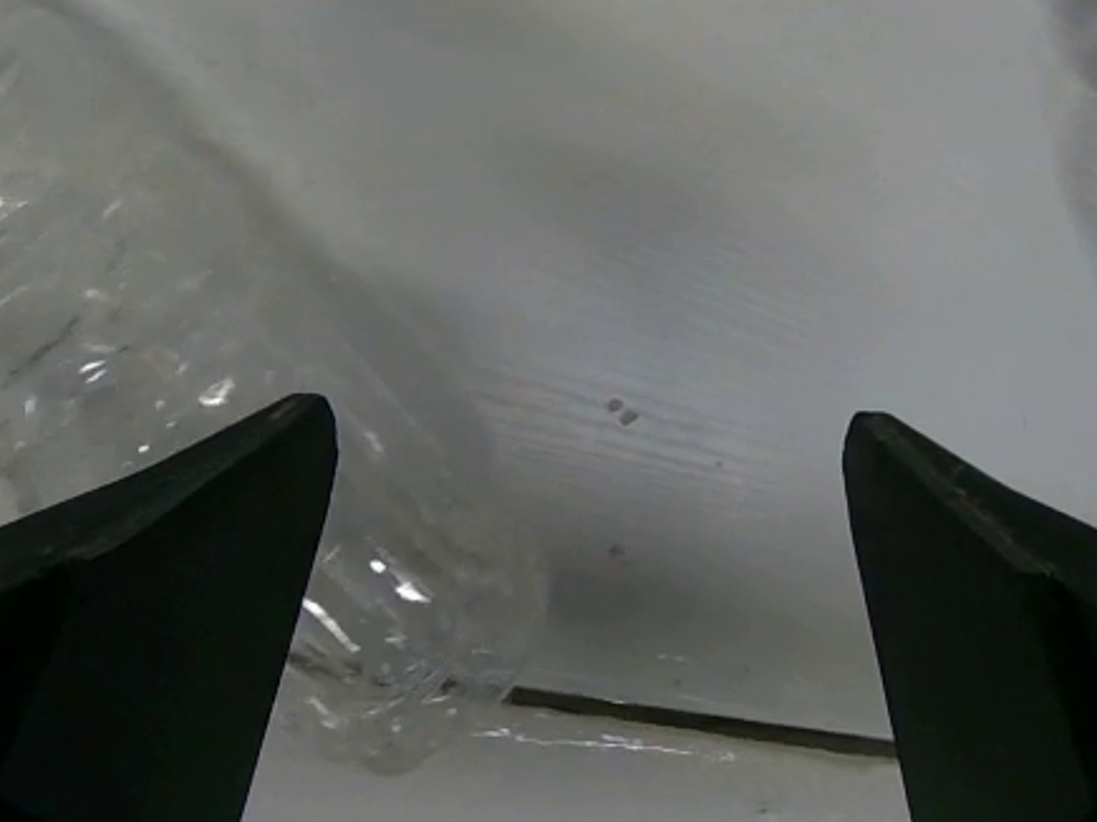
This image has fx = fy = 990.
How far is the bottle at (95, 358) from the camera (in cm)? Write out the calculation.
Physical size ≈ 8.1 cm
Endpoints: (4, 476), (238, 175)
Apparent size = √((238 - 4)² + (476 - 175)²) = 381 px
Depth = focal length · physical size / apparent size = 990 · 8.1 / 381 = 21.0 cm
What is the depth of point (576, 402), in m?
0.240
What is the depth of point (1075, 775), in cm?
7.4
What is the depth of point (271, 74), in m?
0.196
